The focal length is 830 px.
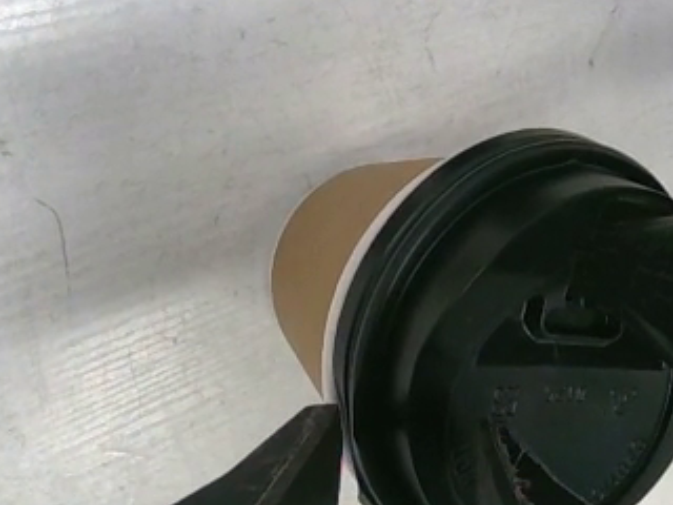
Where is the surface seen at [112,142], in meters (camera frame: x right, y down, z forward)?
(-0.057, -0.028, 0.224)

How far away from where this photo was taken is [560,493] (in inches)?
3.85

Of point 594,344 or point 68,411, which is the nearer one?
point 594,344

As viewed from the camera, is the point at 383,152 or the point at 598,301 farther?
the point at 383,152

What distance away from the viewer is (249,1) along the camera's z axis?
229mm

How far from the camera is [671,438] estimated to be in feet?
0.560

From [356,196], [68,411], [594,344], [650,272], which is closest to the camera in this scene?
[650,272]

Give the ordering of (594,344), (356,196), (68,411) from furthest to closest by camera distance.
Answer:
(68,411) → (356,196) → (594,344)

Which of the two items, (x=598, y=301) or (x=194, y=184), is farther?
(x=194, y=184)

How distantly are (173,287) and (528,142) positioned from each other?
11.5 centimetres

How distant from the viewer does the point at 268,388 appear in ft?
0.819

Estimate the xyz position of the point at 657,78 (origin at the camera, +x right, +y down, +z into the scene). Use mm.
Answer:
(109, -59, 277)

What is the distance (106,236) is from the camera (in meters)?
0.227

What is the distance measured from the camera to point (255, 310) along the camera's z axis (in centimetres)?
24.4

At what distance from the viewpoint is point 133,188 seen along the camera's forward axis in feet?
0.746

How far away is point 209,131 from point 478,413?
11.8 cm

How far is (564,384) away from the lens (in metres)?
0.157

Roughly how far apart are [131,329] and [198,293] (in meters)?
0.021

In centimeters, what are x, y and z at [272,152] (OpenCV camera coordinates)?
(-1.7, -2.7, 23.8)

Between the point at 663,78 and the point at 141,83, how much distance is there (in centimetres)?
17.0

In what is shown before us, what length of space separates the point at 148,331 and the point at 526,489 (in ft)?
0.508

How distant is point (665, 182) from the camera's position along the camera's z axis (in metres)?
0.286

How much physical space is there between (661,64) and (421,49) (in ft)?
0.294
